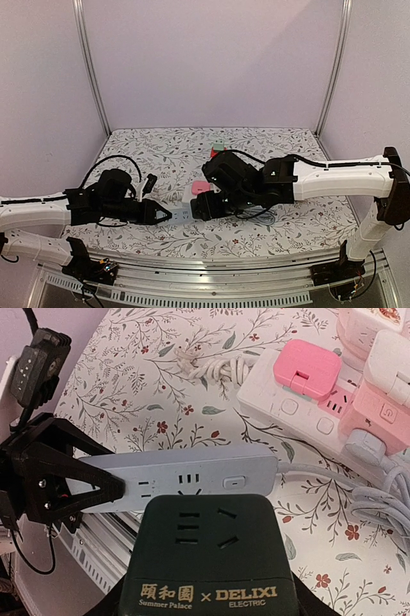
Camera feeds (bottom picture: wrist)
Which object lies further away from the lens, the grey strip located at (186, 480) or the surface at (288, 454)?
It would be the surface at (288, 454).
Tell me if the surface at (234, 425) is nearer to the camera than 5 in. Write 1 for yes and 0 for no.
0
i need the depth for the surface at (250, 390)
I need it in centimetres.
Depth: 22.8 cm.
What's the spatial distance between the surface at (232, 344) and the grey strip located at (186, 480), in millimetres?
approx 221 mm
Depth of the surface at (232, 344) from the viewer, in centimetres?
About 28.1 cm.
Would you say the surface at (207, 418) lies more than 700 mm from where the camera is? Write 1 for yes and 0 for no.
0
